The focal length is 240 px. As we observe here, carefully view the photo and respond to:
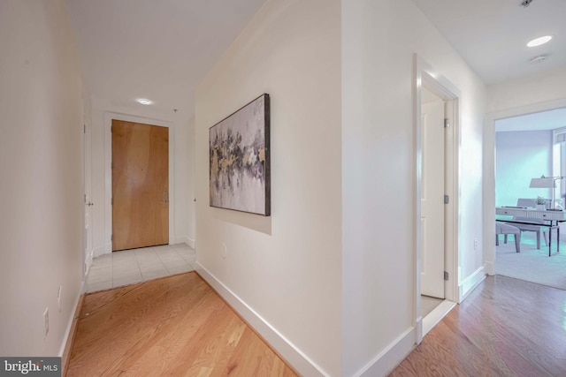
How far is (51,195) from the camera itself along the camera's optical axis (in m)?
1.34

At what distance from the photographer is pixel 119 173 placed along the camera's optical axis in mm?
4066

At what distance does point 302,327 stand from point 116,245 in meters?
4.02

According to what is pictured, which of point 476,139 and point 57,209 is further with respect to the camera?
point 476,139

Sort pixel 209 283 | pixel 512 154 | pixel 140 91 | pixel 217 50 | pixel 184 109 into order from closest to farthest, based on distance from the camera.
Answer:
pixel 217 50
pixel 209 283
pixel 140 91
pixel 184 109
pixel 512 154

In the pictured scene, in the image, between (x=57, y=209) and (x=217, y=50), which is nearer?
(x=57, y=209)

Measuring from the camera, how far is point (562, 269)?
3164mm

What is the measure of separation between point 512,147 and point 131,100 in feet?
28.4

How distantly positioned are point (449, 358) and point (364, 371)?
27.9 inches

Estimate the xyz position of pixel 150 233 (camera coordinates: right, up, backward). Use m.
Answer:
(-2.47, -0.84, -4.39)

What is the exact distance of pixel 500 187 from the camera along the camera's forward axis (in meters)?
6.21

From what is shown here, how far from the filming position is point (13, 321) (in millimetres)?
868

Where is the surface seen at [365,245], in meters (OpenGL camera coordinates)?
(0.46, -0.32, -1.31)

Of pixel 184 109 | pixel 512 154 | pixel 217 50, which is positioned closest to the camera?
pixel 217 50

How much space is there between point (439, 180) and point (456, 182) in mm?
133

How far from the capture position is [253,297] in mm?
1896

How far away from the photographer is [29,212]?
1.03 meters

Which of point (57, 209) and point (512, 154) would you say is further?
point (512, 154)

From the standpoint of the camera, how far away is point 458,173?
87.5 inches

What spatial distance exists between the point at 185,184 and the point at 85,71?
2395 millimetres

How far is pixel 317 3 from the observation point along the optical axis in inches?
50.5

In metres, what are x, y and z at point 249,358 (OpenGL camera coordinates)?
(-0.22, -1.12, -1.54)

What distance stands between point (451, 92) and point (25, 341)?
3.22m
